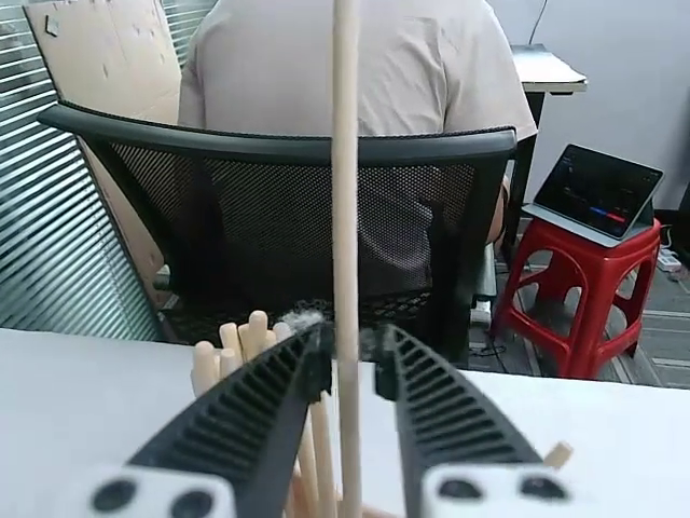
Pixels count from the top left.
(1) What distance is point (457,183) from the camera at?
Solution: Along the camera's viewing axis, point (457,183) is 0.527 m out.
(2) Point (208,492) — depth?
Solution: Looking through the camera, point (208,492) is about 0.075 m away.
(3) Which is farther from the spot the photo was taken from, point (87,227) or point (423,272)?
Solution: Of point (87,227) and point (423,272), the one with the larger depth is point (87,227).
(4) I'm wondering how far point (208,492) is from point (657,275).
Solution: The distance of point (657,275) from point (208,492) is about 2.039 m.
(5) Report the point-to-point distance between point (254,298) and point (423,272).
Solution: Taking depth into account, point (254,298) and point (423,272) are 0.256 m apart.
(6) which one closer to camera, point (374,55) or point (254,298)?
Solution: Of point (374,55) and point (254,298), nearest the camera position is point (374,55).
